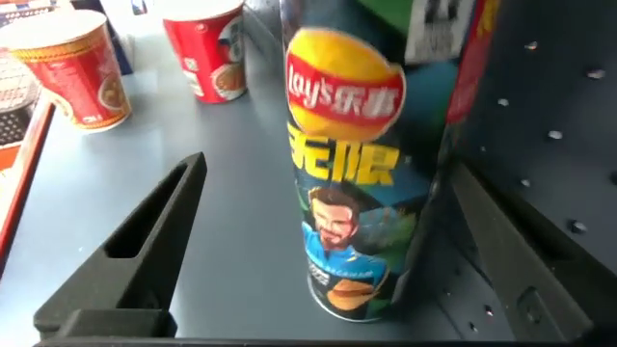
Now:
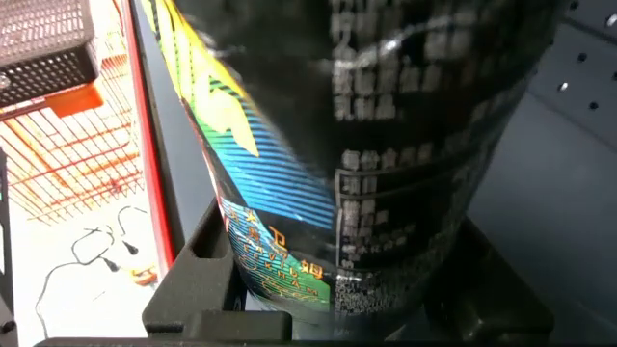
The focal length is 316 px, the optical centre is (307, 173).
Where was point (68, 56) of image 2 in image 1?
[8, 117]
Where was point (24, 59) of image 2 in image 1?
out of view
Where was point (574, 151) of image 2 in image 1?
hidden
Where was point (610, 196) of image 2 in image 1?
[394, 331]
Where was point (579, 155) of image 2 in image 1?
hidden
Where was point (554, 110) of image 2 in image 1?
hidden
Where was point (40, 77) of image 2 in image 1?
out of view
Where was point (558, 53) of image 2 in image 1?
hidden
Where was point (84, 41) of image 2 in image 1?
[25, 104]
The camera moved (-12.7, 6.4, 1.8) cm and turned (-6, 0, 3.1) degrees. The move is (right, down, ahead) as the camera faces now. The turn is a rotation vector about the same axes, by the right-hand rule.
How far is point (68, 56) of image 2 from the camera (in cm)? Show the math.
In image 1: (8, 117)
Lens distortion: small
Corrected for the turn = (8, 117) rotated by (6, 0, -3.1) degrees = (-2, 99)
Shift in x = -2 - 68 = -70 px
Pixels from centre = -2 - 307 = -309 px
Depth = (focal length * move right - pixels from centre * move ahead) / shift = (316 * (-12.7) - (-309) * 1.8) / (-70) = (-4013.2 - (-556.2)) / (-70) = -3457 / (-70) = 49.4 cm
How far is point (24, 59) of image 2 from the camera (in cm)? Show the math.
In image 1: out of view, so can't triangulate
Depth by eye: about 47.4 cm
